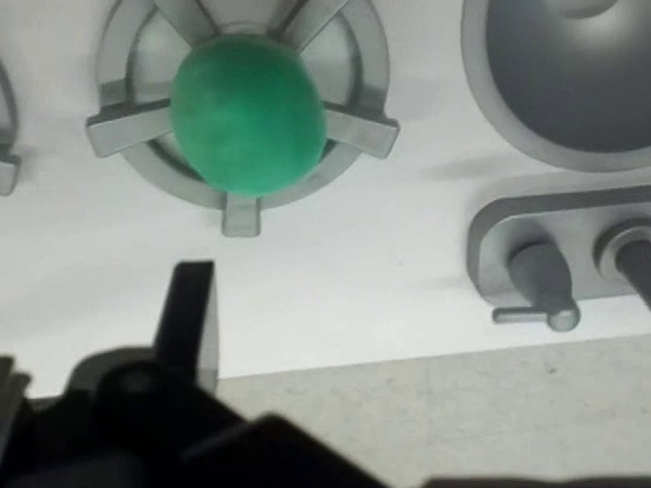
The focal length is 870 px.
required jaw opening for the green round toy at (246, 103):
5.4 cm.
